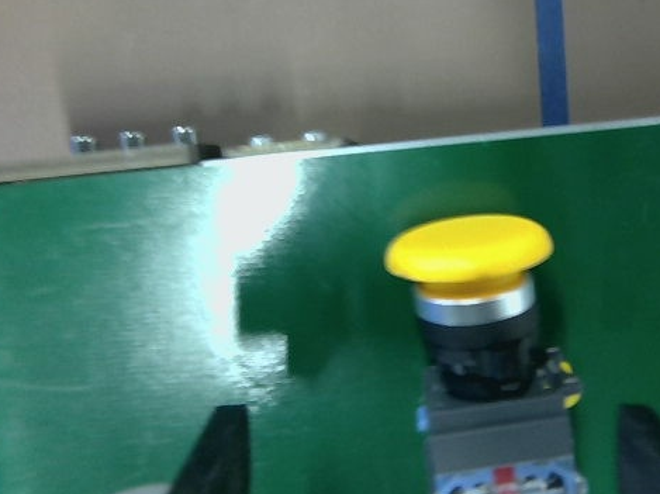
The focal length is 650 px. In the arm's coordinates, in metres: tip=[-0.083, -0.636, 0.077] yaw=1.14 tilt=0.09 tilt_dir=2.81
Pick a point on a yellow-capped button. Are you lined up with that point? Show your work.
Yellow-capped button: at (480, 248)
Spot straight below the gripper: (439, 417)
Error right in the picture ≈ 0.012 m
Error up in the picture ≈ 0.042 m
Picture right, in the arm's axes = (cos(yaw), sin(yaw)) = (cos(1.14), sin(1.14)) = (0.418, 0.909)
Picture up, in the arm's axes = (-sin(yaw), cos(yaw)) = (-0.909, 0.418)
Move = error right * picture right + error up * picture up = 0.012 * (0.418, 0.909) + 0.042 * (-0.909, 0.418) = (-0.033, 0.028) m
New position = tip + move = (-0.083, -0.636) + (-0.033, 0.028) = (-0.116, -0.608) m
Distance to move = sqrt((-0.033)^2 + 0.028^2) = 0.043 m
Lined up (within 0.02 m)? 0.043 >= 0.02, so no
